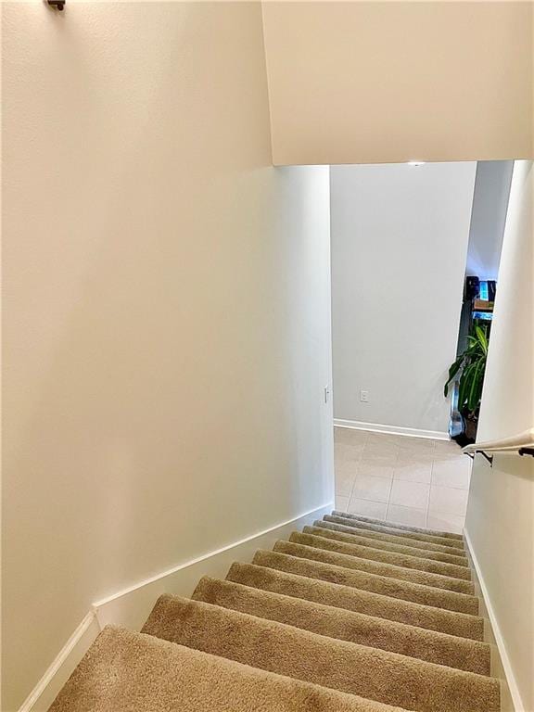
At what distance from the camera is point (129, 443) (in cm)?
162

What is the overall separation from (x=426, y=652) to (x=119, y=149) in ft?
5.74

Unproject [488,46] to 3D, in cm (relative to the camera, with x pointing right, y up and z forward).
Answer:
(85, 119, 219)

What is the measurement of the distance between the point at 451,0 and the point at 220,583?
2.36m

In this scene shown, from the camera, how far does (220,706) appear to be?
4.45 ft

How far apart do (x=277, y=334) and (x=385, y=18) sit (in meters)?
1.45

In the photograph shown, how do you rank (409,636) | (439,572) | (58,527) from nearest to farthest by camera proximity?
(58,527), (409,636), (439,572)

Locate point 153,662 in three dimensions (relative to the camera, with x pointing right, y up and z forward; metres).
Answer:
(-0.29, -0.79, 1.47)

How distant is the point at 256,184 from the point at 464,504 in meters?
3.63

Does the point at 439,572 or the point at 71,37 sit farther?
the point at 439,572

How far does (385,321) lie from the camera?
5.51 metres

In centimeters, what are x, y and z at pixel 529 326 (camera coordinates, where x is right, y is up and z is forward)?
(98, 11, 214)

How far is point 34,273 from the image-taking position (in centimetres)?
117

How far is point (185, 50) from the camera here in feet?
5.56

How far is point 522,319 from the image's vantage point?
233 centimetres

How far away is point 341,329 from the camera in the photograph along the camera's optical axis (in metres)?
5.71

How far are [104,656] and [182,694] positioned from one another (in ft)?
0.85

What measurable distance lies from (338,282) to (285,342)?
2.62 metres

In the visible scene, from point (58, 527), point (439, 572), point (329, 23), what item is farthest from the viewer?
point (439, 572)

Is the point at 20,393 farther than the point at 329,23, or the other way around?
the point at 329,23

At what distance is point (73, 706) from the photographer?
1384mm

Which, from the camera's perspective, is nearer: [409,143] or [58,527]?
[58,527]

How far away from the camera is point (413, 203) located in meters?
5.02
